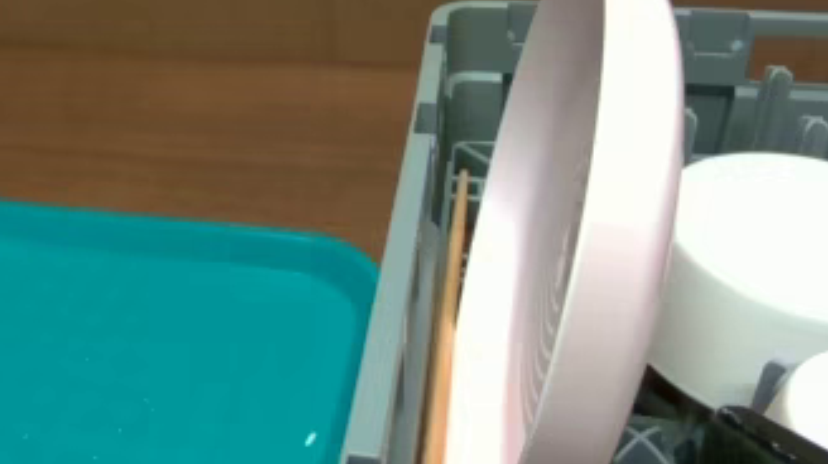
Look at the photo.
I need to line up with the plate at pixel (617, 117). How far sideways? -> 5.5 centimetres to the right
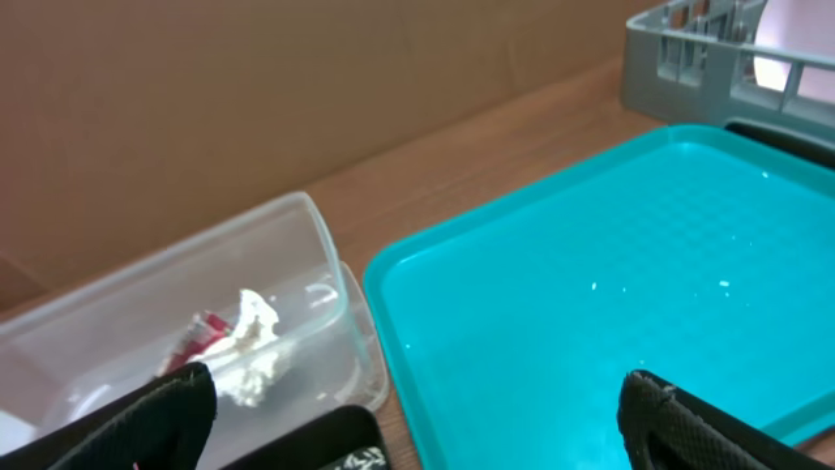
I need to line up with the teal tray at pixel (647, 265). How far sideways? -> 19.3 centimetres to the right
